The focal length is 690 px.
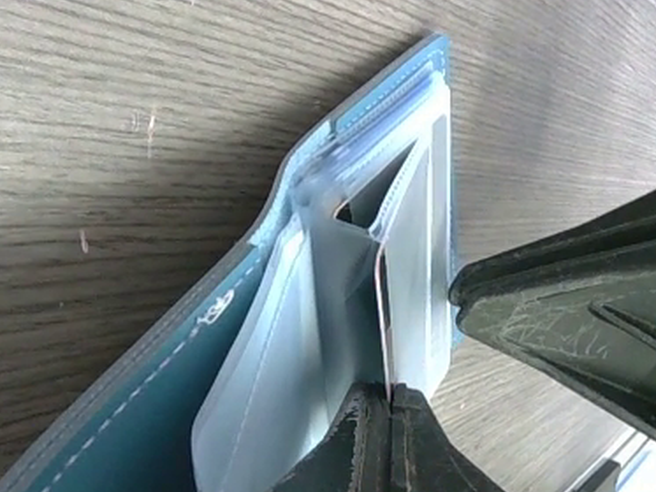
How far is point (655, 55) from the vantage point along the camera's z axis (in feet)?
1.15

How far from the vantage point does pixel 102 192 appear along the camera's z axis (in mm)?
118

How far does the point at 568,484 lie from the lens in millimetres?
430

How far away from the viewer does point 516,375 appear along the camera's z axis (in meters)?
0.30

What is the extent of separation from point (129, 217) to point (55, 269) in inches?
0.61

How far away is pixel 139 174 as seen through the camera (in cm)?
12.3

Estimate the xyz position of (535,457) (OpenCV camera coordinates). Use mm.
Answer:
(111, 114, 353)

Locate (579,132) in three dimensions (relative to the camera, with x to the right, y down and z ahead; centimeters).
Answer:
(10.6, -4.8, 28.7)

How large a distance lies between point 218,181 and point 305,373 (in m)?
0.04

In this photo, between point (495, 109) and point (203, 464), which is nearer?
point (203, 464)

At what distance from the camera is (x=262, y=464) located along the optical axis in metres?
0.14

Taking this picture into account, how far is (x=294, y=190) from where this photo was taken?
0.467ft

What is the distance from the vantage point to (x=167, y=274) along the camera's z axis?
0.13m

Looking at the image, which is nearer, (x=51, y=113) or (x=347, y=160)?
(x=51, y=113)

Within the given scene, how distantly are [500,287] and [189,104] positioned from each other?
0.10 meters

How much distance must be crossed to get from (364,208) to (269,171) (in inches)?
0.91

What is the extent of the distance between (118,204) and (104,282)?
0.01 metres

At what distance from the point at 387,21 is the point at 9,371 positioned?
11.2 cm

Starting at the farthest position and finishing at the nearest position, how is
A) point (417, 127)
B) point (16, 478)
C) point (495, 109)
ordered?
point (495, 109)
point (417, 127)
point (16, 478)

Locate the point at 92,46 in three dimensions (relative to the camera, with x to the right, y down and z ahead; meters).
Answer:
(-0.035, -0.030, 0.112)

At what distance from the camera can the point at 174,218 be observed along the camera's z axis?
0.429ft

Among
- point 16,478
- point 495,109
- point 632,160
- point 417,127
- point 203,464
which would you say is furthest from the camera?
point 632,160
